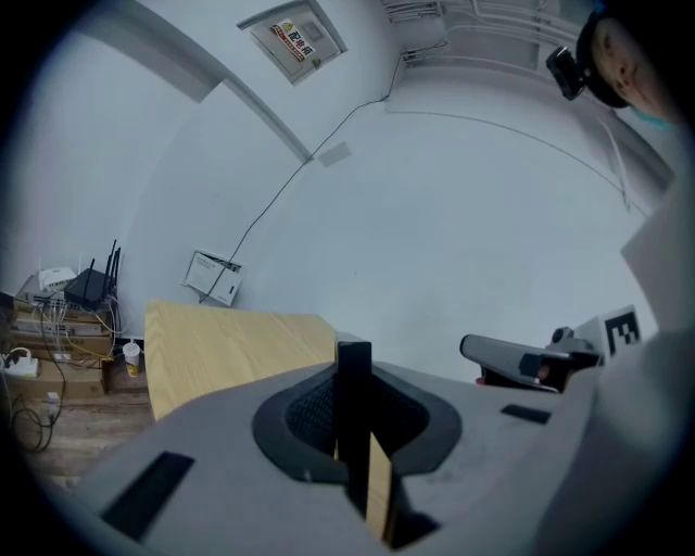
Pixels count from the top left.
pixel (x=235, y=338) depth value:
11.5 in.
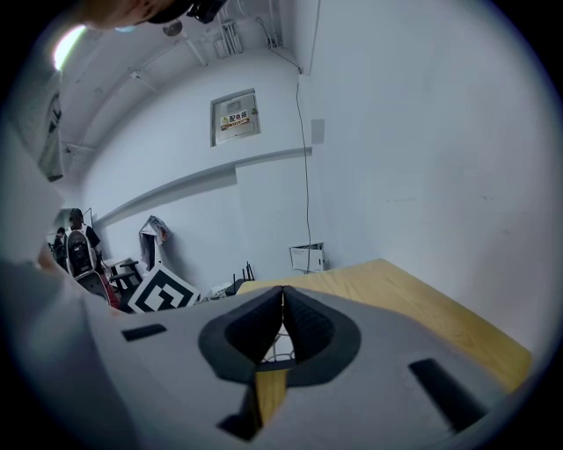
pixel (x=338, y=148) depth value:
28.0 in.
